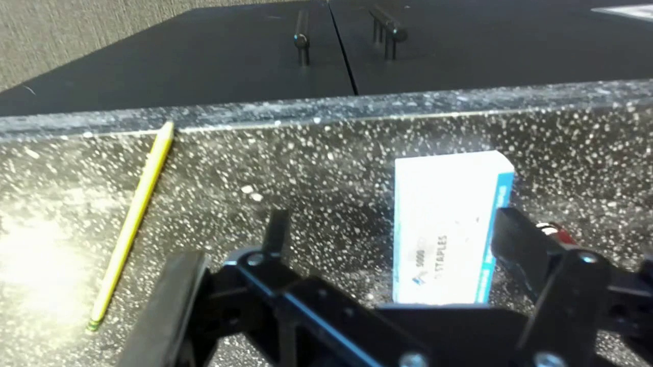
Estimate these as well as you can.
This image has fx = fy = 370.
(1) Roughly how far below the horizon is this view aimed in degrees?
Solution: 60
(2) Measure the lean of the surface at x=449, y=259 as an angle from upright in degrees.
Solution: 86
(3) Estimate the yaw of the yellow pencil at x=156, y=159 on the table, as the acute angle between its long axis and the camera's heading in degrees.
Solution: 32
